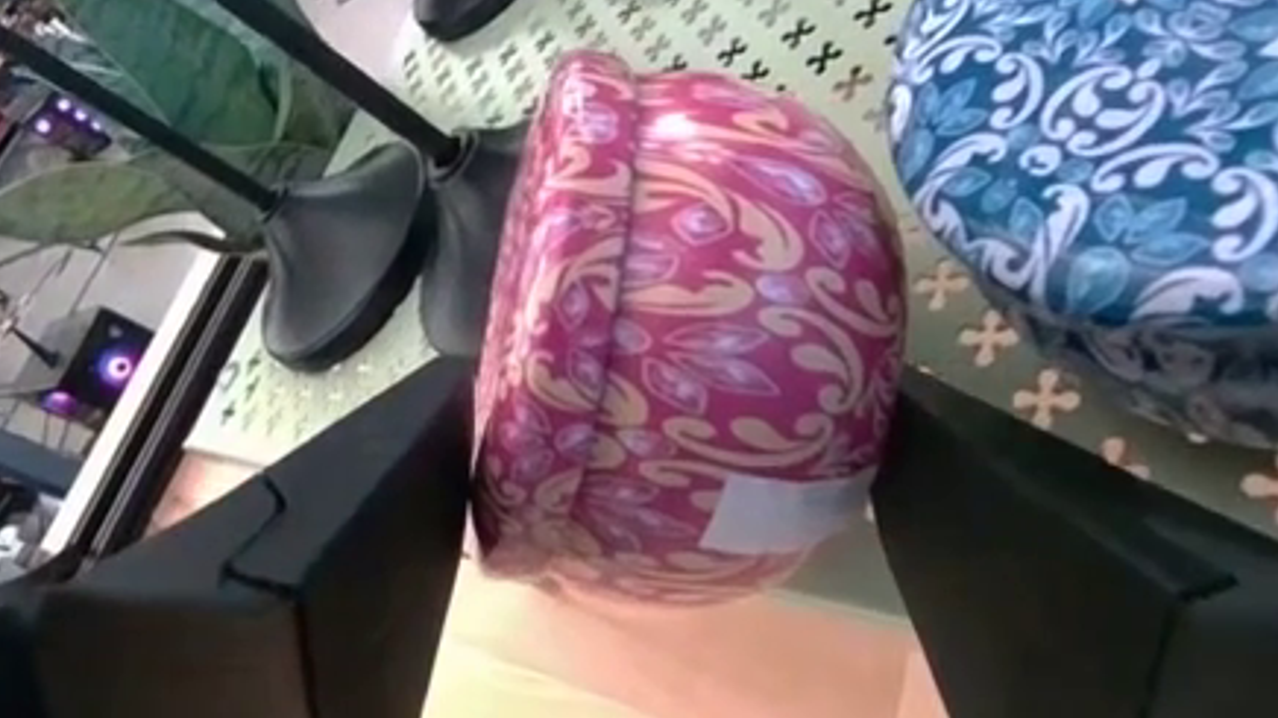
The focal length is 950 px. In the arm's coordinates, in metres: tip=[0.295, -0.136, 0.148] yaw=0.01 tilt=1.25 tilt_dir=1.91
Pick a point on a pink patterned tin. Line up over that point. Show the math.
Pink patterned tin: pixel (681, 332)
Where the gripper would land: (681, 399)
Offset right in the picture: about 0.017 m
Offset up in the picture: about -0.011 m, after correcting for the viewing angle (in raw pixels, the point is above the landing spot)
Picture right, in the arm's axes = (cos(yaw), sin(yaw)) = (cos(0.01), sin(0.01)) = (1.000, 0.010)
Picture up, in the arm's axes = (-sin(yaw), cos(yaw)) = (-0.010, 1.000)
Move = offset right * picture right + offset up * picture up = 0.017 * (1.000, 0.010) + (-0.011) * (-0.010, 1.000) = (0.017, -0.011) m
Goal = tip + move = (0.295, -0.136) + (0.017, -0.011) = (0.312, -0.147) m
Distance to move = sqrt(0.017^2 + (-0.011)^2) = 0.02025 m
Lined up before the move (within 0.02 m)? 0.02025 >= 0.02, so no
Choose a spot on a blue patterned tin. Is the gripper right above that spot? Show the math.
Blue patterned tin: pixel (1238, 39)
Where the gripper would land: (681, 399)
Offset right in the picture: about 0.063 m
Offset up in the picture: about 0.001 m
Picture right, in the arm's axes = (cos(yaw), sin(yaw)) = (cos(0.01), sin(0.01)) = (1.000, 0.010)
Picture up, in the arm's axes = (-sin(yaw), cos(yaw)) = (-0.010, 1.000)
Move = offset right * picture right + offset up * picture up = 0.063 * (1.000, 0.010) + 0.001 * (-0.010, 1.000) = (0.063, 0.002) m
Goal = tip + move = (0.295, -0.136) + (0.063, 0.002) = (0.358, -0.134) m
Distance to move = sqrt(0.063^2 + 0.002^2) = 0.063 m
Lined up (within 0.02 m)? 0.063 >= 0.02, so no
